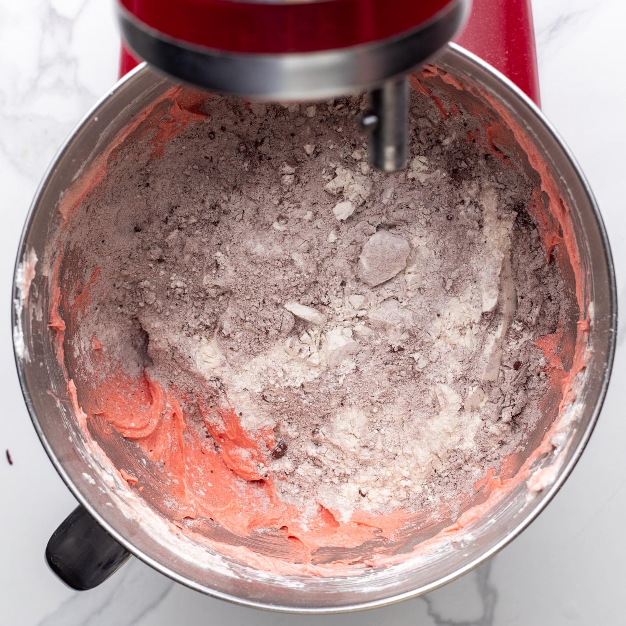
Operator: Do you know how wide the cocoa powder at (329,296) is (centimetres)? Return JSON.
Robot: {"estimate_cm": 16.7}
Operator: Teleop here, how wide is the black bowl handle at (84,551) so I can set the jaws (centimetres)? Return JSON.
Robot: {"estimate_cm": 2.6}
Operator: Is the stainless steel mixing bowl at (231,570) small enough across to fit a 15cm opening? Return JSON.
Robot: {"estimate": false}
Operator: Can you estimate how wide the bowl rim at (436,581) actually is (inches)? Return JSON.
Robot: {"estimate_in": 8.3}
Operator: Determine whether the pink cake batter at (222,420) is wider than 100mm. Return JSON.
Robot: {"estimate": true}
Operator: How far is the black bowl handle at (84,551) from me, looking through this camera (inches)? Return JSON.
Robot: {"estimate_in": 14.8}
